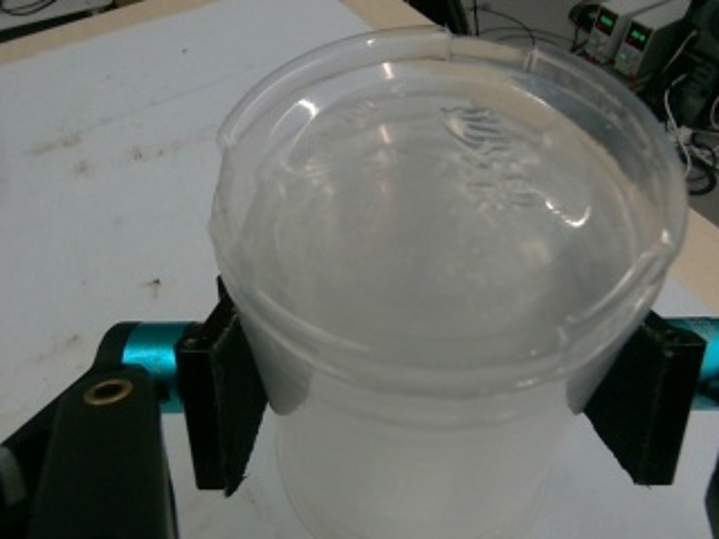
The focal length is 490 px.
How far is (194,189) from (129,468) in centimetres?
28.6

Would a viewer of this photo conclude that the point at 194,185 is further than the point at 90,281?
Yes

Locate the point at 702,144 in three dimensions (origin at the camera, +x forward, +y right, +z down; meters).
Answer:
(1.235, 0.879, -0.320)

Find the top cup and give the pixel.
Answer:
(450, 236)

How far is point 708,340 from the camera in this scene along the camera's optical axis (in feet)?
0.26

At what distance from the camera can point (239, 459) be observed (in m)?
0.09

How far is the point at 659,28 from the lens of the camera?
4.408 feet

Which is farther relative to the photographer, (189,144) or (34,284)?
(189,144)

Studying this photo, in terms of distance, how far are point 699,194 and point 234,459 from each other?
1.38 meters

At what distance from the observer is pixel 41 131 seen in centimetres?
36.5

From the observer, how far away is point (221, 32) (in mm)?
435

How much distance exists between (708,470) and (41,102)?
1.620 feet

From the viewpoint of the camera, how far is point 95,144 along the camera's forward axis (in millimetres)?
352

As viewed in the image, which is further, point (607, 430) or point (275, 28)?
point (275, 28)

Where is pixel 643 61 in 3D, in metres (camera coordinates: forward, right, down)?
(1.400, 0.825, -0.604)

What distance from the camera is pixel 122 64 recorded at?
415 mm

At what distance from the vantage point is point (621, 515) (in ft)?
0.64

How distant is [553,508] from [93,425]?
0.636 feet
